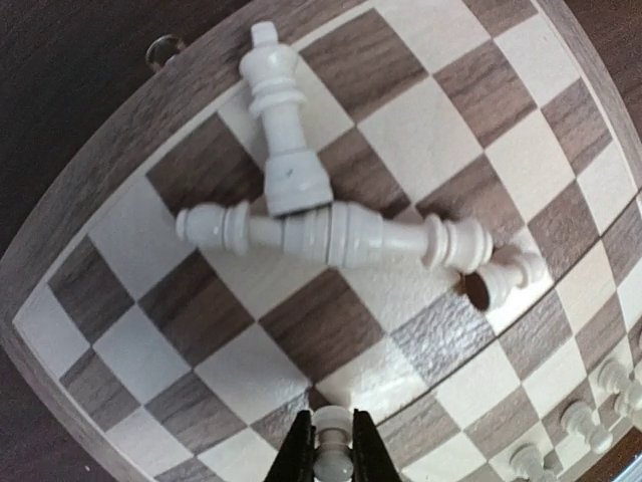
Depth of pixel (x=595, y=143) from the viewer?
0.101m.
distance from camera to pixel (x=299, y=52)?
0.092m.
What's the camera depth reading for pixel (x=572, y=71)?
0.096m.
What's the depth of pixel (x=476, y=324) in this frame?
0.109m.
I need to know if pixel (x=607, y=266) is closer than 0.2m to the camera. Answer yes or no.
Yes.
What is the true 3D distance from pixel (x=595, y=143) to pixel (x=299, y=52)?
0.116m.
